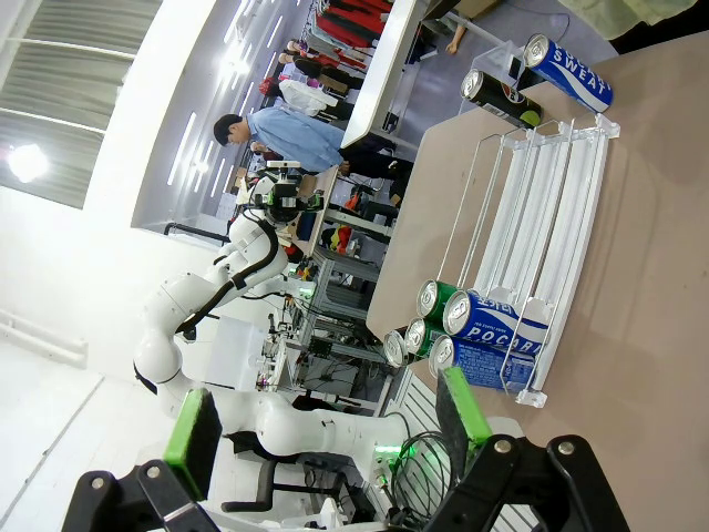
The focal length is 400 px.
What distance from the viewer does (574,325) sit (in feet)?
1.77

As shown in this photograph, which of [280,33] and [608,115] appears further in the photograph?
[280,33]

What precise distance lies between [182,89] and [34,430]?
375.2 centimetres

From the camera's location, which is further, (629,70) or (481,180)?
(481,180)

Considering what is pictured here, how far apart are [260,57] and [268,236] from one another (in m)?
5.07

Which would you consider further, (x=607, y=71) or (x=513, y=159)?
(x=513, y=159)

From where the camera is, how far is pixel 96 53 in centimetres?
343.0

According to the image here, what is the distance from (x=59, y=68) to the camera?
3.34 meters

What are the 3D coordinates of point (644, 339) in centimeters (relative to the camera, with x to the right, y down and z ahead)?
(35.4, 7.4, 38.7)

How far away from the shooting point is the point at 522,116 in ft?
2.30

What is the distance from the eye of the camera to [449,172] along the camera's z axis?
1110 mm

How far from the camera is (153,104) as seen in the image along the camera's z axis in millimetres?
3692

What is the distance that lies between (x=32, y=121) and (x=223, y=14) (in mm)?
2563

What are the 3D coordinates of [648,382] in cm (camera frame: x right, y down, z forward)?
(34.3, 12.0, 35.9)

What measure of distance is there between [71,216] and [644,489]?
4.79m

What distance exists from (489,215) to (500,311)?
369 mm

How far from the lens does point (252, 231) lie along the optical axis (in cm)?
113.4

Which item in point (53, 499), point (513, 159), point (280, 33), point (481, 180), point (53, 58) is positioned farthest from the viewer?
point (280, 33)

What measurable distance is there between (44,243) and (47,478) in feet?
8.45

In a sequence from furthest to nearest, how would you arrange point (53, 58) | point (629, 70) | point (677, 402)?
point (53, 58), point (629, 70), point (677, 402)

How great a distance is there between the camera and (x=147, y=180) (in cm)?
389.8

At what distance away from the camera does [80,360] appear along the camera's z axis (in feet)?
12.59

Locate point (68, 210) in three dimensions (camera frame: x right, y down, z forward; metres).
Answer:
(-3.038, -0.739, 3.626)
